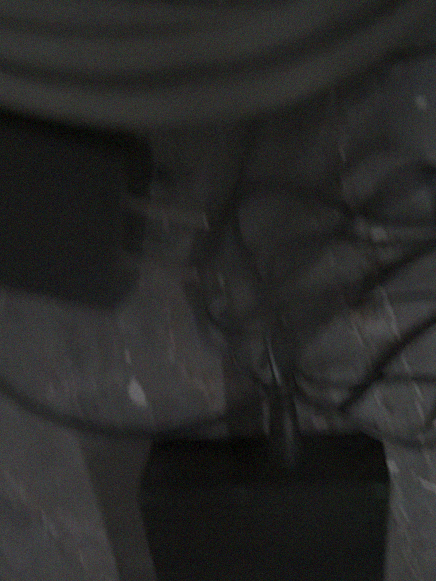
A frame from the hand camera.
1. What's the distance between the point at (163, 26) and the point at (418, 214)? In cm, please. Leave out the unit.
6.7
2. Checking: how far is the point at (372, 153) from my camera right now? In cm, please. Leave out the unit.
14.4
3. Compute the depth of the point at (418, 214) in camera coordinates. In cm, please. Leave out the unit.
14.6
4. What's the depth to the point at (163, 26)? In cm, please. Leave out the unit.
12.8
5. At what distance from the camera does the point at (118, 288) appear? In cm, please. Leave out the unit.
13.5
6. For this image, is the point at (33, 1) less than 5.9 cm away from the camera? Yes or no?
No
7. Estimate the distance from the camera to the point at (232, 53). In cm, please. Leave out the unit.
12.4
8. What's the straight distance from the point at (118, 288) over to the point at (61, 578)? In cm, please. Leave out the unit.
12.4
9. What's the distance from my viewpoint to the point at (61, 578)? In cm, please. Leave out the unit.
19.6
